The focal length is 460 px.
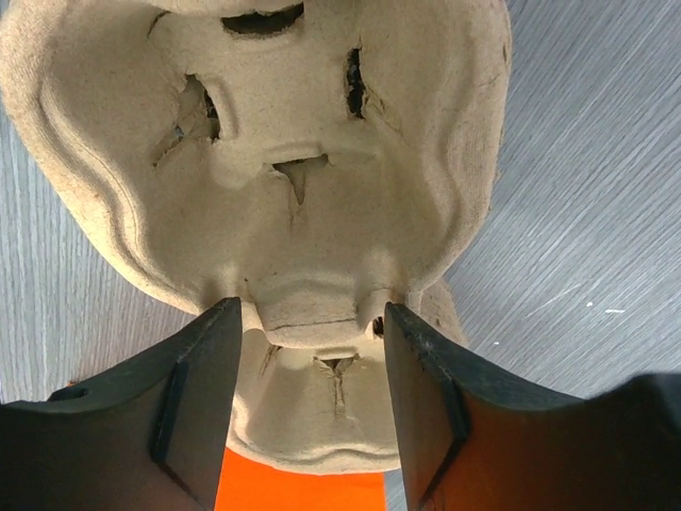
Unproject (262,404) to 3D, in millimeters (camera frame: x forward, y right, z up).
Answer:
(207, -36, -67)

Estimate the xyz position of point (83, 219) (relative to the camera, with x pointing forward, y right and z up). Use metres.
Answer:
(0.116, -0.067, 0.009)

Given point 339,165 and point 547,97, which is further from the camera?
point 547,97

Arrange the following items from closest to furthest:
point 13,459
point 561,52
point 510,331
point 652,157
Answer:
point 13,459 → point 561,52 → point 652,157 → point 510,331

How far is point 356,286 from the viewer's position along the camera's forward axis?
14.2cm

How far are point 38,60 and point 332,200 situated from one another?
0.286ft

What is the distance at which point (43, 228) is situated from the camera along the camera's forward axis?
21.7 cm

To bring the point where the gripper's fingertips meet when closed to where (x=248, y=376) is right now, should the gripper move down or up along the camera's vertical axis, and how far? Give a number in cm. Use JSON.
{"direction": "down", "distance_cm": 3.1}

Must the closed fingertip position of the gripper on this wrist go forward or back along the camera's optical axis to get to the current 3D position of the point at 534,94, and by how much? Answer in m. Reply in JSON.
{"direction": "forward", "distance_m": 0.037}

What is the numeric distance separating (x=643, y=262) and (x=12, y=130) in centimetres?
30.7

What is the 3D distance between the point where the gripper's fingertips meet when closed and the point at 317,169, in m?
0.048

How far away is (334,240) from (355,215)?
0.035ft

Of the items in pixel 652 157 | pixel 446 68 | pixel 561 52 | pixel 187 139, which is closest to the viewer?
pixel 446 68

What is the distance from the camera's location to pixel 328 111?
0.142 m

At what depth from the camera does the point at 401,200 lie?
14.0 cm

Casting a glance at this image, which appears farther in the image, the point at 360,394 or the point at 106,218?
the point at 360,394

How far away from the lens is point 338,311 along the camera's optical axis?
0.475ft

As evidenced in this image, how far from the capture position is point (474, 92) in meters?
0.102

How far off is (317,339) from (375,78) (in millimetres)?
81

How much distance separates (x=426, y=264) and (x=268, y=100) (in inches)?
2.68

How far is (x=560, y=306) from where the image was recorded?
266 millimetres

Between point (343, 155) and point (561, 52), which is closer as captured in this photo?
point (343, 155)

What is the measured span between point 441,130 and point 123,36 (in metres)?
0.079

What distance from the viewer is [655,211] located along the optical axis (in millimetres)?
225

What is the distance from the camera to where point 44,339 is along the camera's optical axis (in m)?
0.268

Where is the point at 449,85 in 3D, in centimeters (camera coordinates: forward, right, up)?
(10.2, 2.4, 3.7)

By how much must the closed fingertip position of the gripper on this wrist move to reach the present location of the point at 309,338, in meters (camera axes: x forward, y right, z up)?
(0.001, -0.001, -0.008)
